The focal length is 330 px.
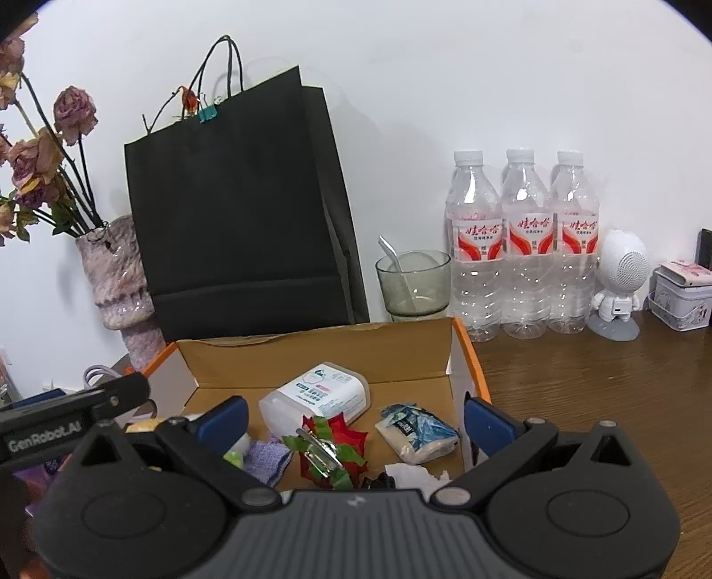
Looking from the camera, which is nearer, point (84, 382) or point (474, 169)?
point (474, 169)

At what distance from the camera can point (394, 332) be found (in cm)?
31.8

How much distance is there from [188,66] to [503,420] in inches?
21.02

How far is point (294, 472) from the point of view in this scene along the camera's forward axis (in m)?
0.25

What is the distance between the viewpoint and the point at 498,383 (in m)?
0.32

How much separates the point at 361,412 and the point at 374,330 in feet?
0.26

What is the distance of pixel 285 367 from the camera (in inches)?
13.91

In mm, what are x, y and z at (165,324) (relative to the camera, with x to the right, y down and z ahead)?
(-244, 5, 370)

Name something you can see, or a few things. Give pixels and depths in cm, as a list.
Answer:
- cardboard box (321,352): 33.8 cm

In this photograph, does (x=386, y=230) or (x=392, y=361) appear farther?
(x=386, y=230)

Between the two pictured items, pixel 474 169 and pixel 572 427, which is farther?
pixel 474 169

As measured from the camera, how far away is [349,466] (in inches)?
8.49

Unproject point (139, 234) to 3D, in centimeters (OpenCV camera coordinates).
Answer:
(-26.2, -10.4, 32.5)

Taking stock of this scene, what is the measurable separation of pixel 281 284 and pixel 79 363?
760 mm

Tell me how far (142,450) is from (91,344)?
30.88 inches

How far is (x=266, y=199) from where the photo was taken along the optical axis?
290 mm

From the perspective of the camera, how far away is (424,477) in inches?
8.42

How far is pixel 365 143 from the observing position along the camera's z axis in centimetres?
35.3
